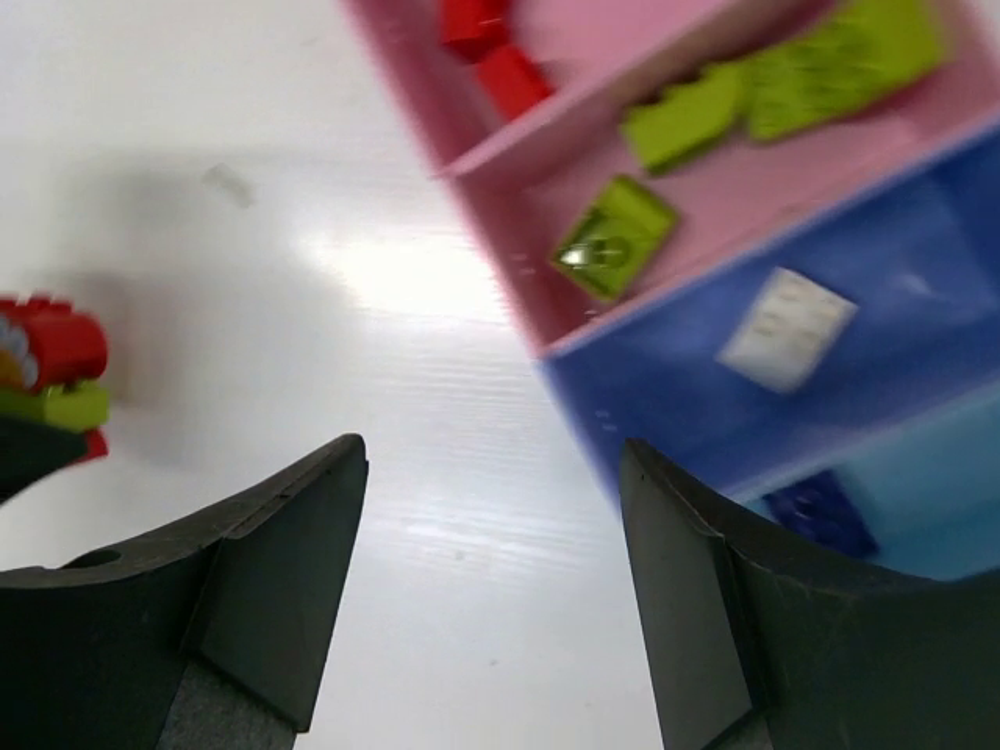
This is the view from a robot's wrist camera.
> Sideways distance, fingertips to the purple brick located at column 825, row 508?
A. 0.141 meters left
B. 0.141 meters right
B. 0.141 meters right
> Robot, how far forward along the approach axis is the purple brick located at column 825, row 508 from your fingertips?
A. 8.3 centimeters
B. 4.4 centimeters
B. 4.4 centimeters
